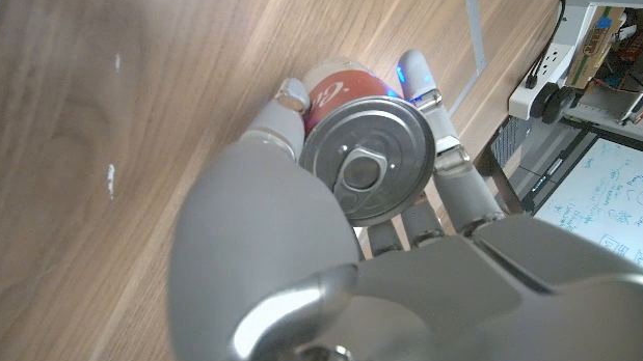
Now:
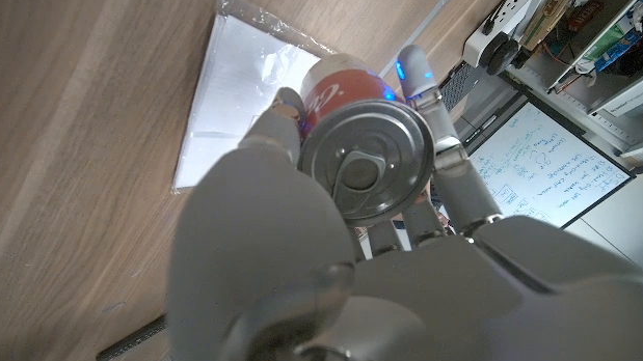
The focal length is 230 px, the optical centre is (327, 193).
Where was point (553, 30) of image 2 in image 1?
[602, 65]
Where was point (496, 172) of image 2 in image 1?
[584, 221]
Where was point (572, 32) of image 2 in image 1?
[628, 62]
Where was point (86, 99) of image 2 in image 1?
[177, 218]
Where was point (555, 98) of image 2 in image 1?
[634, 128]
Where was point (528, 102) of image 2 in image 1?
[599, 138]
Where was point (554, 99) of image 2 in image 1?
[633, 129]
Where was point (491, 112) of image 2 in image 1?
[554, 156]
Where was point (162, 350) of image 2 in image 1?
out of view
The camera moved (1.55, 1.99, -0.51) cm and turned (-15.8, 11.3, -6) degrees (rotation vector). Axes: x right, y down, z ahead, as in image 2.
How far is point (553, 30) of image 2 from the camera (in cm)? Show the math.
In image 1: (602, 65)
Lens distortion: small, but non-square pixels can throw off triangulation
Depth by eye ~ 164.3 cm
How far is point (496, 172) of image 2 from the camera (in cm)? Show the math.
In image 1: (584, 221)
Lens distortion: small
With the camera's turn undone = (584, 221) rotated by (15.8, -11.3, 6) degrees = (498, 178)
Shift in y = 178 - 172 = 6 px, too small to triangulate
Depth by eye ~ 185.1 cm
